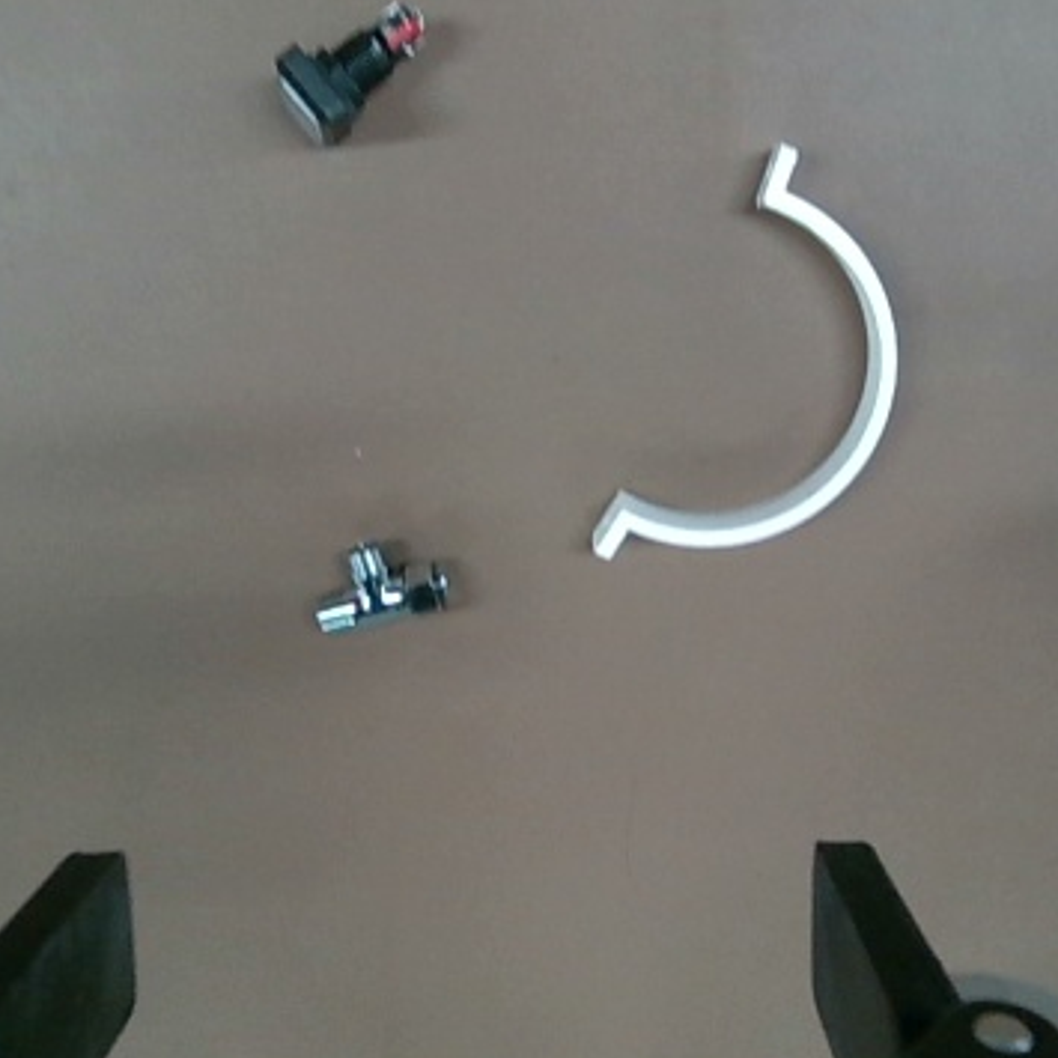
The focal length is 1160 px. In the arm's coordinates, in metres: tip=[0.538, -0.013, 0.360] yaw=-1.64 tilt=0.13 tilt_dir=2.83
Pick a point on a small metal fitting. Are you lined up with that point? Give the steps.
Small metal fitting: at (385, 588)
Spot straight below the gripper: (554, 403)
Offset right in the image ≈ -0.077 m
Offset up in the image ≈ -0.083 m
Image right, in the arm's axes = (cos(yaw), sin(yaw)) = (cos(-1.64), sin(-1.64)) = (-0.069, -0.998)
Image up, in the arm's axes = (-sin(yaw), cos(yaw)) = (0.998, -0.069)
Move = offset right · image right + offset up · image up = -0.077 · (-0.069, -0.998) + (-0.083) · (0.998, -0.069) = (-0.078, 0.083) m
Target = tip + move = (0.538, -0.013) + (-0.078, 0.083) = (0.460, 0.070) m
Length of the move = √((-0.078)² + 0.083²) = 0.114 m
Lined up (within 0.02 m)? 0.114 ≥ 0.02, so no
